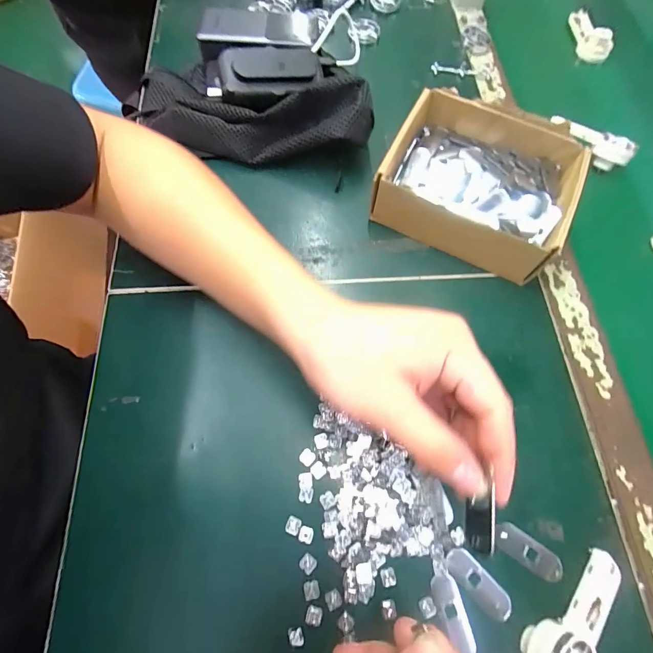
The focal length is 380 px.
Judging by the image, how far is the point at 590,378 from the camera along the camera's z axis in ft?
1.06

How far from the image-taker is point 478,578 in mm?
264

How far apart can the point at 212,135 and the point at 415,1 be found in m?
0.38

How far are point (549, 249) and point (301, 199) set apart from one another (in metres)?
0.24

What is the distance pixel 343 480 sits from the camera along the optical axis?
0.29m

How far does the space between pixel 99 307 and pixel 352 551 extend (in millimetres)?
802

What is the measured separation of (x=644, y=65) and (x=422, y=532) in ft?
2.60

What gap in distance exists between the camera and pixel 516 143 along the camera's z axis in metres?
0.39

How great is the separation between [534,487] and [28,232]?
0.92m

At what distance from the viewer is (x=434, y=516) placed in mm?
276

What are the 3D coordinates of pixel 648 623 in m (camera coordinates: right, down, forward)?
(0.217, 0.200, 0.255)

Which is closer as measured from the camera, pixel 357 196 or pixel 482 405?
pixel 482 405

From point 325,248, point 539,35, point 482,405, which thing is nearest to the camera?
point 482,405

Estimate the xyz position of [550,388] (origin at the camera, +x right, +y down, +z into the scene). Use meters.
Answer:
(0.189, 0.052, 0.319)

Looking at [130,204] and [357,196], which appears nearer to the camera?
[130,204]

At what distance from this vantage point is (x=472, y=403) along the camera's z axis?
0.665 ft

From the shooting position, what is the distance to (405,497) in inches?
11.02

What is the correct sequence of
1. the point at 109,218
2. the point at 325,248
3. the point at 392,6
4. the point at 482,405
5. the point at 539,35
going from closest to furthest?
the point at 482,405 < the point at 109,218 < the point at 325,248 < the point at 392,6 < the point at 539,35

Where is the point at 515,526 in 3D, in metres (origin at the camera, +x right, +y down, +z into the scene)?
(0.139, 0.147, 0.278)

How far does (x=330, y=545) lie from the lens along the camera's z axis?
269 millimetres

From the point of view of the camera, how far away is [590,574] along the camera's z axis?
0.821 feet

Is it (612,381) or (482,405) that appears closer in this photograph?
(482,405)

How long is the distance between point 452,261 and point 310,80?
23.0 cm
